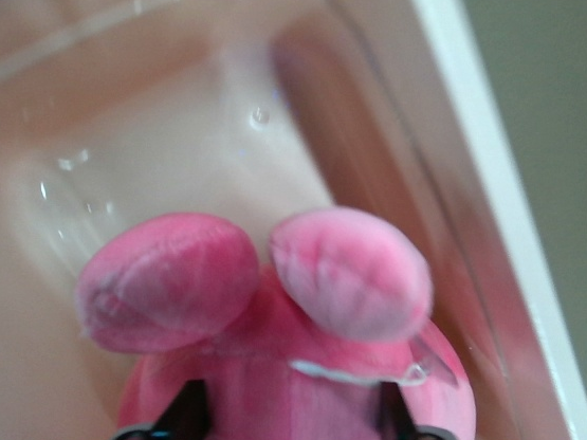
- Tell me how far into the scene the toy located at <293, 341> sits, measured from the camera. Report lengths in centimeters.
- 15.4 cm
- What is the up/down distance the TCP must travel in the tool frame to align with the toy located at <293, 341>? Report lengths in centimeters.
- 2.7 cm up
